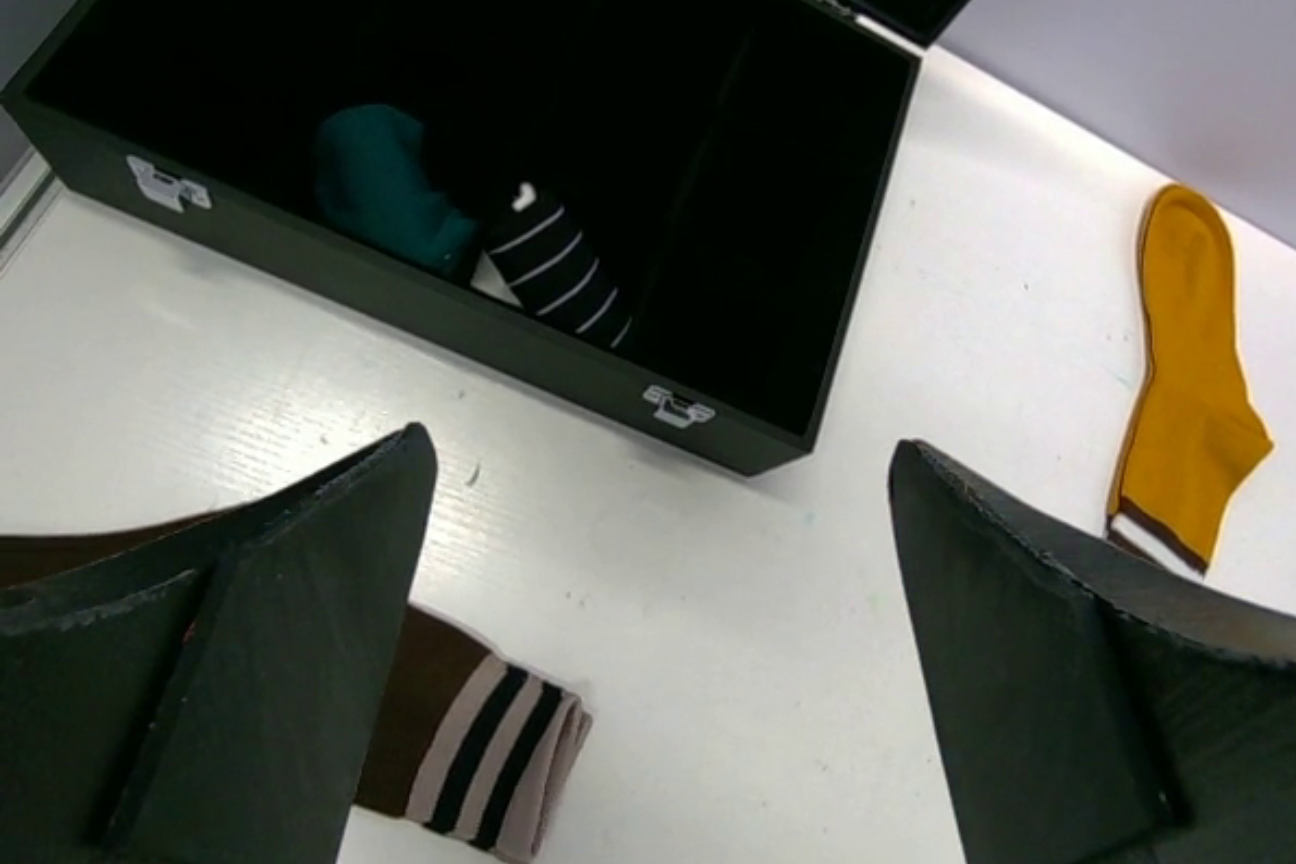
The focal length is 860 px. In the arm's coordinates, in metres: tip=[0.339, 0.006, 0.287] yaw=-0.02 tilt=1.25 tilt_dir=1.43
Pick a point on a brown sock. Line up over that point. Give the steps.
Brown sock: at (475, 738)
Where the gripper would land: (482, 580)
Gap right in the image: about 0.003 m
Gap up in the image: about -0.068 m
Image right, in the arm's axes = (cos(yaw), sin(yaw)) = (cos(-0.02), sin(-0.02)) = (1.000, -0.020)
Image up, in the arm's axes = (-sin(yaw), cos(yaw)) = (0.020, 1.000)
Move = gap right * image right + gap up * image up = 0.003 * (1.000, -0.020) + (-0.068) * (0.020, 1.000) = (0.002, -0.068) m
Target = tip + move = (0.339, 0.006) + (0.002, -0.068) = (0.341, -0.062) m
Length of the move = sqrt(0.002^2 + (-0.068)^2) = 0.068 m
Lined up before the move (within 0.02 m)? 0.068 >= 0.02, so no
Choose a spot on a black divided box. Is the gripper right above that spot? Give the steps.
Black divided box: at (645, 33)
Where the gripper would land: (482, 580)
Gap right in the image: about 0.054 m
Gap up in the image: about 0.290 m
Image right, in the arm's axes = (cos(yaw), sin(yaw)) = (cos(-0.02), sin(-0.02)) = (1.000, -0.020)
Image up, in the arm's axes = (-sin(yaw), cos(yaw)) = (0.020, 1.000)
Move = gap right * image right + gap up * image up = 0.054 * (1.000, -0.020) + 0.290 * (0.020, 1.000) = (0.060, 0.289) m
Target = tip + move = (0.339, 0.006) + (0.060, 0.289) = (0.399, 0.295) m
Length of the move = sqrt(0.060^2 + 0.289^2) = 0.295 m
Lined up (within 0.02 m)? 0.295 >= 0.02, so no
